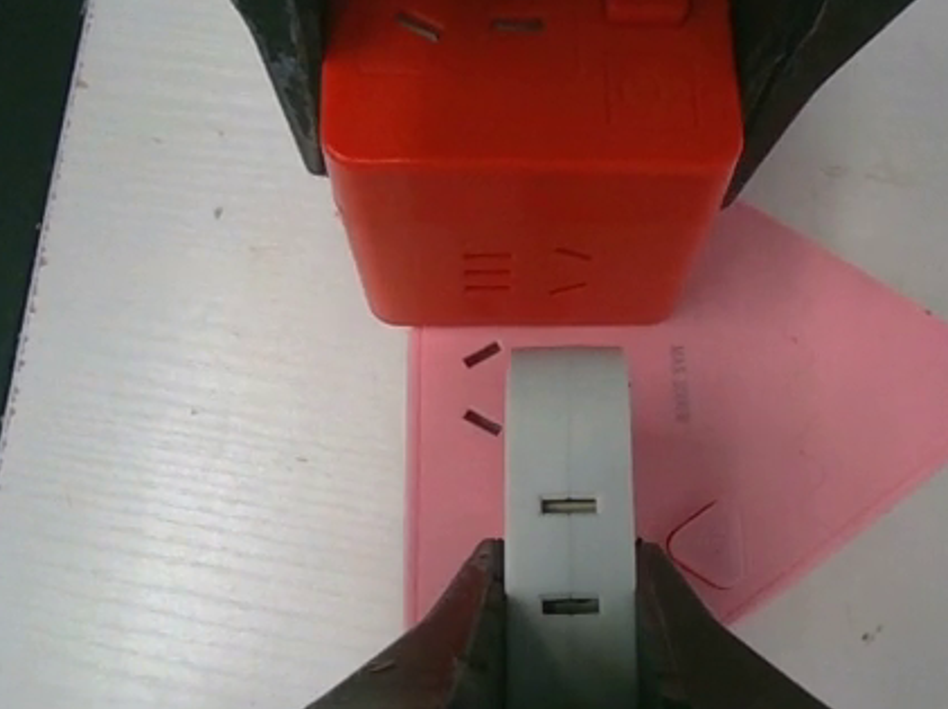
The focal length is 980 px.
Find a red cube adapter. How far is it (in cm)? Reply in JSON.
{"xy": [525, 104], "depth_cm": 13.3}
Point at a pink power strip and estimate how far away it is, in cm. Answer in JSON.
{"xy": [811, 390], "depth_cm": 18.8}
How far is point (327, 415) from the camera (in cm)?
23.1
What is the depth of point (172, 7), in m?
0.235
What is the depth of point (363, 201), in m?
0.139
